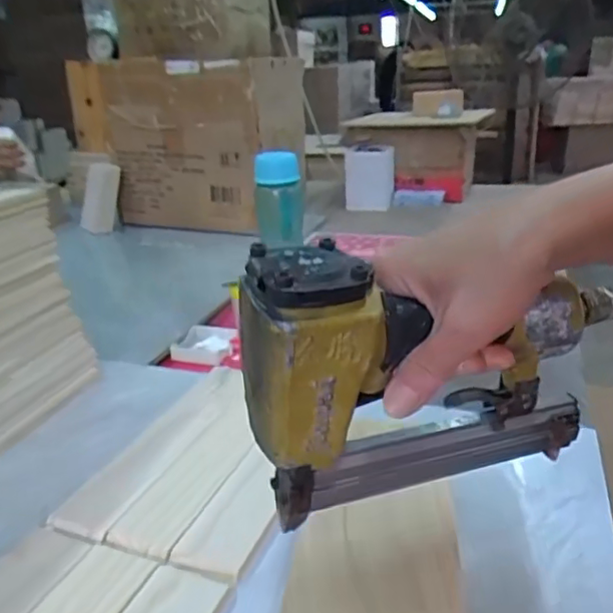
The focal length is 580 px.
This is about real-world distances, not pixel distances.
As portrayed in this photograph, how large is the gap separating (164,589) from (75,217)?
4.276ft

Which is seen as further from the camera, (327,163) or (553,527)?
(327,163)

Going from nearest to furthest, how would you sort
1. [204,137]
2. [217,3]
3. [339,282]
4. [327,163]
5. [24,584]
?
[339,282] → [24,584] → [204,137] → [217,3] → [327,163]

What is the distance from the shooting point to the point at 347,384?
275 millimetres

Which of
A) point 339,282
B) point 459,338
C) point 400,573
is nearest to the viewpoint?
point 339,282

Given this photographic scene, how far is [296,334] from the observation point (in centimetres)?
25.0

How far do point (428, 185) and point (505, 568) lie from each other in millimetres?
1236

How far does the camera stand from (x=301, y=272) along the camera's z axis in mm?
255

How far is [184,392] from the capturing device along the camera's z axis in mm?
658

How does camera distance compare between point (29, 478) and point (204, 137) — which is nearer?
point (29, 478)

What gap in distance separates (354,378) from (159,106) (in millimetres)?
1161

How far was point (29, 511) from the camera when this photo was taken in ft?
1.603

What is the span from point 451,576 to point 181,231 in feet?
3.503

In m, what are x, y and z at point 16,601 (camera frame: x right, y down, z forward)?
(-0.200, 0.203, 0.401)

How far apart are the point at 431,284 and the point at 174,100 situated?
1106 mm

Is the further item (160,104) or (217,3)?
(217,3)

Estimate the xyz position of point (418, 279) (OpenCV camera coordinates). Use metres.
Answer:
(0.057, -0.014, 0.298)

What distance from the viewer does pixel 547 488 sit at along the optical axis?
0.492 metres

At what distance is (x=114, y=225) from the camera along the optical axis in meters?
1.384

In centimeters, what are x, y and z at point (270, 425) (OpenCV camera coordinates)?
(-1.7, 5.6, 27.6)

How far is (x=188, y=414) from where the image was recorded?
0.613m

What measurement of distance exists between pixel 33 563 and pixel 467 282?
1.239 ft

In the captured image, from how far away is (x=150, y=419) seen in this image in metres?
0.615
